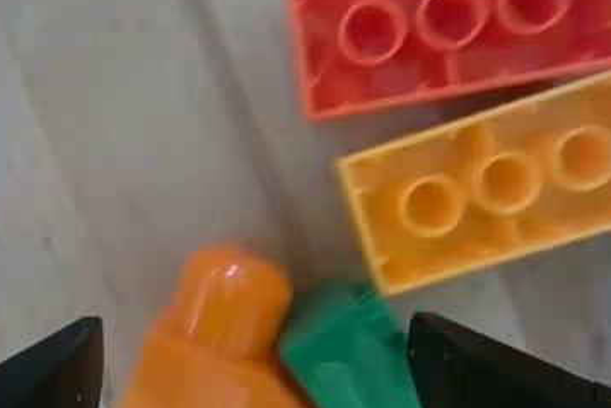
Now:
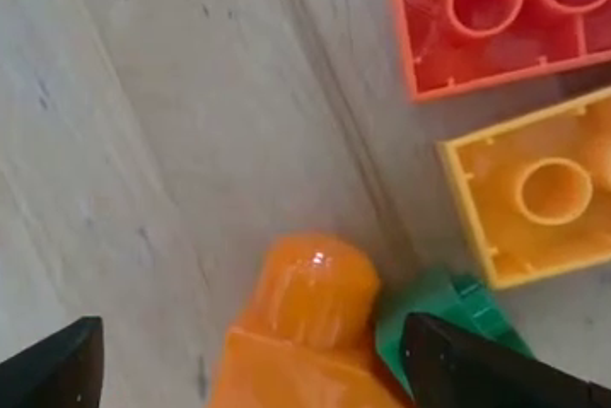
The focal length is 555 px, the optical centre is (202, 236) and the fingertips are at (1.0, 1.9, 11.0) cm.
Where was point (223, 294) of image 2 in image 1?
[131, 306]
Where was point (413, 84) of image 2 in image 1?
[311, 105]
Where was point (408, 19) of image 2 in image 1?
[306, 44]
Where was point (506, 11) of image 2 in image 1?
[390, 42]
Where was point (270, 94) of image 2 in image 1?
[178, 110]
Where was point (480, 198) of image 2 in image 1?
[370, 212]
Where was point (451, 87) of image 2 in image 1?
[344, 109]
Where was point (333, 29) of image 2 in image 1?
[239, 50]
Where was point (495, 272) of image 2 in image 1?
[384, 280]
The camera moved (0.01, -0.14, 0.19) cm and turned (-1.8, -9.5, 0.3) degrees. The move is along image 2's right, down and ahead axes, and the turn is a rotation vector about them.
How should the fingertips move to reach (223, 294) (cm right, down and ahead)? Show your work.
In image 1: (131, 306)
Lens distortion: small
Without the rotation = (131, 306) rotated by (1.8, 9.5, -0.3) degrees = (224, 288)
Disparity in y = 288 - 294 = -6 px, too small to triangulate
Depth by eye ≈ 14.0 cm
Right of the camera = (x - centre x) * depth / focal length = (223 - 202) * 14.0 / 555 = 0.5 cm
Down from the camera = (y - centre y) * depth / focal length = (294 - 236) * 14.0 / 555 = 1.5 cm
Offset = (right, down, depth) - fingertips = (0.5, 1.5, 14.0) - (1.0, 1.9, 11.0) = (-0.5, -0.4, 3.0) cm
If I closed now, would that point be between the fingertips? no
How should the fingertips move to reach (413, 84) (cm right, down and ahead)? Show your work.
In image 1: (311, 105)
Lens distortion: small
Without the rotation = (311, 105) rotated by (1.8, 9.5, -0.3) degrees = (411, 79)
Disparity in y = 79 - 84 = -5 px, too small to triangulate
Depth by eye ≈ 9.6 cm
Right of the camera = (x - centre x) * depth / focal length = (413 - 202) * 9.6 / 555 = 3.6 cm
Down from the camera = (y - centre y) * depth / focal length = (84 - 236) * 9.6 / 555 = -2.6 cm
Offset = (right, down, depth) - fingertips = (3.6, -2.6, 9.6) - (1.0, 1.9, 11.0) = (2.6, -4.5, -1.4) cm
If I closed now, would that point be between the fingertips? no
